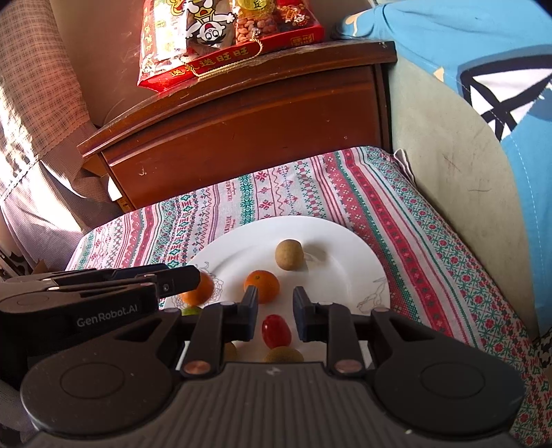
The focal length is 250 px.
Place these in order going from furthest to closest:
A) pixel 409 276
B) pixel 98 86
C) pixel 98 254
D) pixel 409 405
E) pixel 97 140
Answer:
1. pixel 98 86
2. pixel 98 254
3. pixel 97 140
4. pixel 409 276
5. pixel 409 405

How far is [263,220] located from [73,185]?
495 millimetres

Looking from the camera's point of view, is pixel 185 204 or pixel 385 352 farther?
pixel 185 204

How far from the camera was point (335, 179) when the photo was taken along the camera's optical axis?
0.33 metres

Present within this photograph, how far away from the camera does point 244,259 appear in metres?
0.26

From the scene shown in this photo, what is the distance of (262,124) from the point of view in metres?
0.33

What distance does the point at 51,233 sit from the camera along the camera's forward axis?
1.568 ft

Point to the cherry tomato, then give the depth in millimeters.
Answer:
[276,331], 173 millimeters

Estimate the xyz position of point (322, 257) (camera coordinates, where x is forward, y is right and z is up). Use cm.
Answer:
(23.6, 4.7, -2.4)

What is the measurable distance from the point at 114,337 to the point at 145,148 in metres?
0.35

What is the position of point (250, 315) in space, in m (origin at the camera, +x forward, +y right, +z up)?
(0.098, -0.009, -0.033)

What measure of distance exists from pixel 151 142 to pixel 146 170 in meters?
0.05

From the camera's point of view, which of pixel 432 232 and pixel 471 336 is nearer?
pixel 471 336

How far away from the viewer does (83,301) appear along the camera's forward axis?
0.296ft

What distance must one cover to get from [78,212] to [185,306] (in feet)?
1.58

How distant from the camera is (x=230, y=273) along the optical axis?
0.840 feet

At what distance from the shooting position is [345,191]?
299 millimetres

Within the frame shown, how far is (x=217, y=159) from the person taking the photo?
1.183ft
